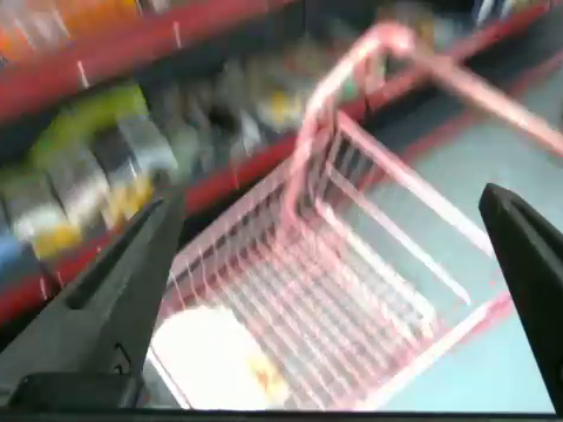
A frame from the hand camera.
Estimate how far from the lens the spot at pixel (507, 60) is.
About 62.7 inches.
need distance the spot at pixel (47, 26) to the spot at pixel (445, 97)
About 55.6 inches.
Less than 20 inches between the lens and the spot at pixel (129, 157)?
No.
